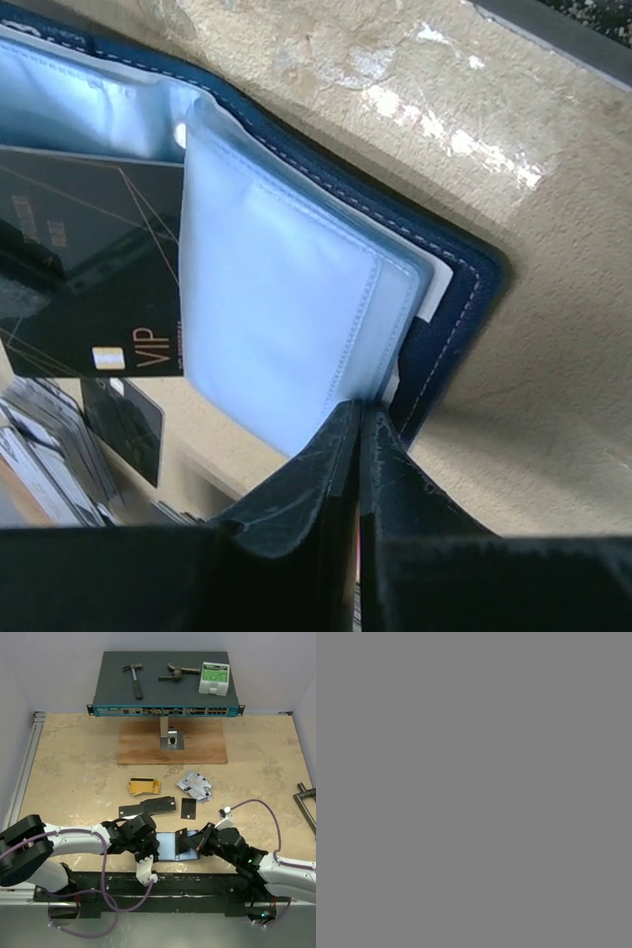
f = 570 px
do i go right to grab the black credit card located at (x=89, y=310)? Nope.
